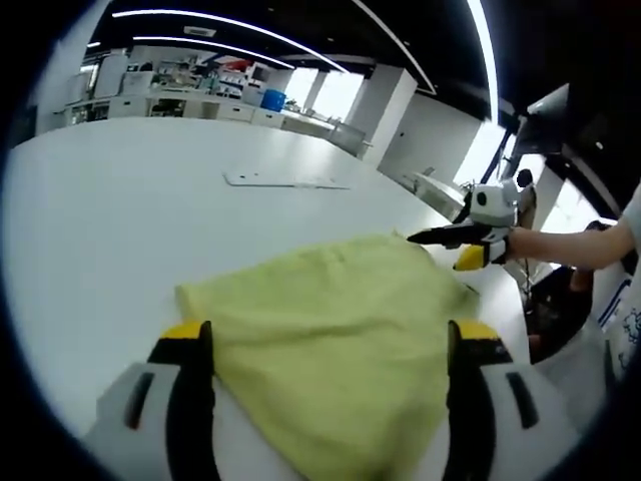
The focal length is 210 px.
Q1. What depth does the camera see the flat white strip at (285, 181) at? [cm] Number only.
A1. 38.2

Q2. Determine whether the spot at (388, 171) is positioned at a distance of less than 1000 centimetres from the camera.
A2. yes

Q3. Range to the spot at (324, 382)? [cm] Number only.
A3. 11.8

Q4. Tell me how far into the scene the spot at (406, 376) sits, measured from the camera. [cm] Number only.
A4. 14.1

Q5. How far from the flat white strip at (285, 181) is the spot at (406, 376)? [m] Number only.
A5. 0.357

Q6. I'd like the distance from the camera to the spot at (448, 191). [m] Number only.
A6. 2.158

